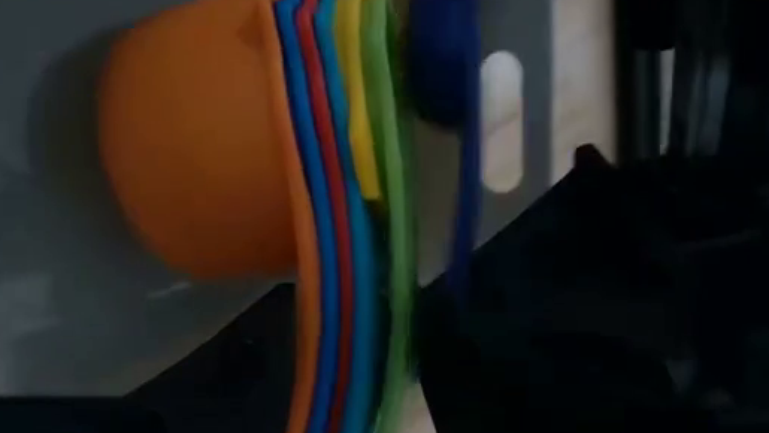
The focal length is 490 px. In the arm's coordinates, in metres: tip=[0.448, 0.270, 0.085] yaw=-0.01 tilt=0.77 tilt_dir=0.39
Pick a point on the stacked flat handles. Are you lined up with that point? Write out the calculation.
Stacked flat handles: pixel (351, 348)
Where the gripper would land if it went straight down: (361, 311)
Gap right in the picture ~ -0.011 m
Gap up in the picture ~ -0.004 m
Picture right, in the arm's axes = (cos(yaw), sin(yaw)) = (cos(-0.01), sin(-0.01)) = (1.000, -0.010)
Picture up, in the arm's axes = (-sin(yaw), cos(yaw)) = (0.010, 1.000)
Move = gap right * picture right + gap up * picture up = -0.011 * (1.000, -0.010) + (-0.004) * (0.010, 1.000) = (-0.011, -0.004) m
Goal = tip + move = (0.448, 0.270) + (-0.011, -0.004) = (0.437, 0.266) m
Length of the move = sqrt((-0.011)**2 + (-0.004)**2) = 0.012 m
Lined up (within 0.02 m)? 0.012 < 0.02, so yes
